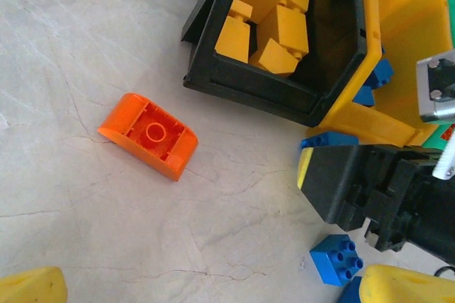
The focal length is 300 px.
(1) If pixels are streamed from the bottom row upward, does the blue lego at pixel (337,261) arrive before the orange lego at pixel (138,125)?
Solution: yes
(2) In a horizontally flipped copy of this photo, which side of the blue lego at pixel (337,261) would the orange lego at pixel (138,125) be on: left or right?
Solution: right
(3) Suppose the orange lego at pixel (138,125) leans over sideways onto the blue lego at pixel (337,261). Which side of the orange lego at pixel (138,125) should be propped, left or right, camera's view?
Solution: right
